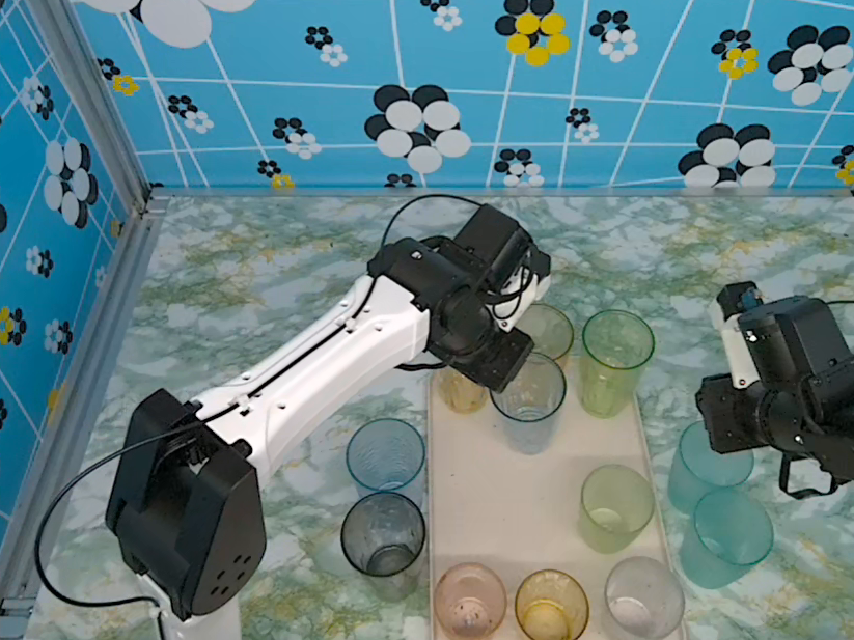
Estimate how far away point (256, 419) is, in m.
0.486
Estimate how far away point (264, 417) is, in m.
0.488
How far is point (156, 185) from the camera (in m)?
1.267
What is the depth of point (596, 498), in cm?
82.5
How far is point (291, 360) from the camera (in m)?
0.522
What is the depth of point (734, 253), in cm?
115.2
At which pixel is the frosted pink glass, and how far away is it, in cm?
(470, 600), 83.1 cm
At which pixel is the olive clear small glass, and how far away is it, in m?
(552, 610), 0.826 m
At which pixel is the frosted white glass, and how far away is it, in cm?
(642, 605), 82.4 cm
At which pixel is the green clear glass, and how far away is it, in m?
(635, 341), 0.907 m
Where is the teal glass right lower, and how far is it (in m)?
(722, 543), 0.866 m
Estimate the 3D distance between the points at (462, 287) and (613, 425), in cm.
44.7
